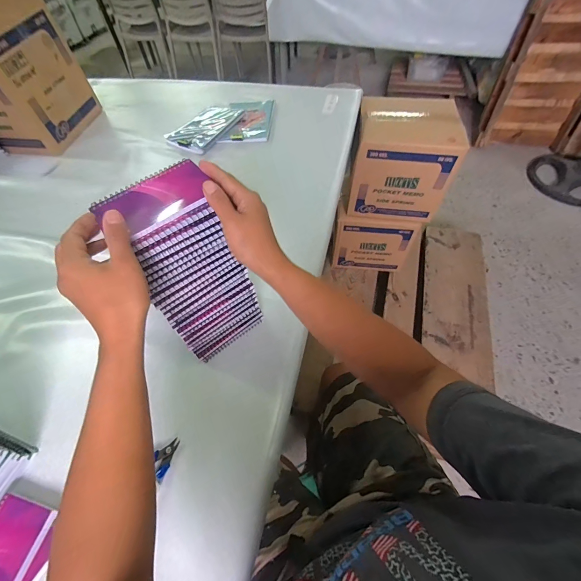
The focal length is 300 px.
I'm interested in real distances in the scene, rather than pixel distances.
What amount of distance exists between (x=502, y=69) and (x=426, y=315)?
70.28 inches

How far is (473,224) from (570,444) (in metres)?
1.792

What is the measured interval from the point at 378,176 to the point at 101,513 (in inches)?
40.30

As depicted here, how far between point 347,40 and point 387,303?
177.2 cm

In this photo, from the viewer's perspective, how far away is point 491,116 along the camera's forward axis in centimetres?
199.6

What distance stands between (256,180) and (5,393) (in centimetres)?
73.4

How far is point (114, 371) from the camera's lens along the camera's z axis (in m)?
0.252

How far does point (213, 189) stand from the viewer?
30.8 centimetres

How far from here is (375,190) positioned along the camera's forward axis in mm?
1020

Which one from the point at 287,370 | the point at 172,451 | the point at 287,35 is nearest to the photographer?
the point at 172,451

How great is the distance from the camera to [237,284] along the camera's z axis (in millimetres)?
429

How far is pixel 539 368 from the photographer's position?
124.1cm

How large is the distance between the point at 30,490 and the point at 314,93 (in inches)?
47.03

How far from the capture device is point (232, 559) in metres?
0.368

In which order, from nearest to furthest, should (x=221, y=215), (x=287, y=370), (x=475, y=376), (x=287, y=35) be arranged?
(x=221, y=215) → (x=287, y=370) → (x=475, y=376) → (x=287, y=35)

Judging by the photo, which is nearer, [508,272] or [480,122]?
[508,272]

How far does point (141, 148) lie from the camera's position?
0.878 m

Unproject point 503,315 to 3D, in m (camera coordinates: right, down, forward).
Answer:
(0.941, 0.111, 1.360)

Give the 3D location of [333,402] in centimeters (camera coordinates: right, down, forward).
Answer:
(8.9, 23.7, 63.6)

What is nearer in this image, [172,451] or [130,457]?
[130,457]

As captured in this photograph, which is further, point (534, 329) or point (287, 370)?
point (534, 329)

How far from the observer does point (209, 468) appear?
1.398 ft

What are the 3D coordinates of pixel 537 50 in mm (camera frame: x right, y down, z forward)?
(1434, -1399, 1785)
